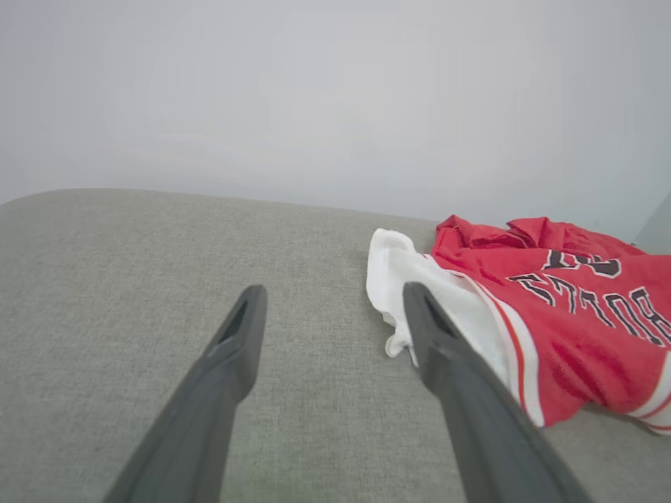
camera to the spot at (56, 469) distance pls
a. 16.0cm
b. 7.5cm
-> a. 16.0cm
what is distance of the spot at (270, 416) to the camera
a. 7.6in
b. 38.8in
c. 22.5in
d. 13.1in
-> a. 7.6in
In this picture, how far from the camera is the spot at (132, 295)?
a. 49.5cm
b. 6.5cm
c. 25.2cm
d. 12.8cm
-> c. 25.2cm
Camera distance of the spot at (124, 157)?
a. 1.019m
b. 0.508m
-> b. 0.508m
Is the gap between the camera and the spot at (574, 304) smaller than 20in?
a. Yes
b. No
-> a. Yes
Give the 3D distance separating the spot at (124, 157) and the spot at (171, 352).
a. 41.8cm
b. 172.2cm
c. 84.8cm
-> a. 41.8cm
